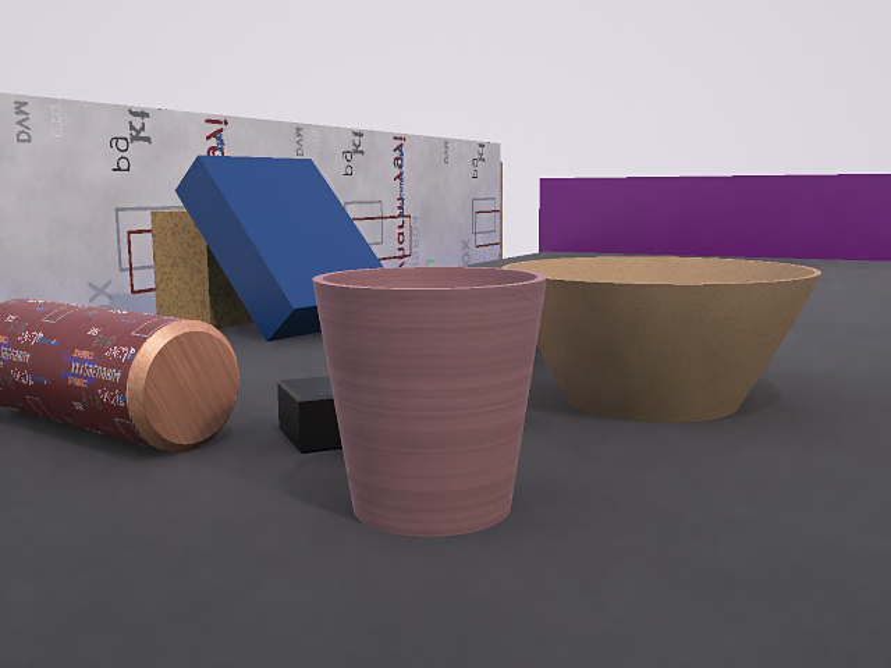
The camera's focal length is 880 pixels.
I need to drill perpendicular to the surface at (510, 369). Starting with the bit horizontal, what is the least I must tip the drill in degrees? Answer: 8
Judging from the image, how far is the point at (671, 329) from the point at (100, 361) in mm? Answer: 227
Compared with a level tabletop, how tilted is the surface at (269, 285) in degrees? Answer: 89
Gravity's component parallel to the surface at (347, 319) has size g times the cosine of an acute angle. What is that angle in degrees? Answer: 8
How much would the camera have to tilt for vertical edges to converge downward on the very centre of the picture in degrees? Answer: 81
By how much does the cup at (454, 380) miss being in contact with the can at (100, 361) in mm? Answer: 80
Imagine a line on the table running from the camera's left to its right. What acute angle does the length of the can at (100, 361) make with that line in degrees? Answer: 37
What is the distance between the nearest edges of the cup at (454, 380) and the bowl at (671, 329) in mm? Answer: 69
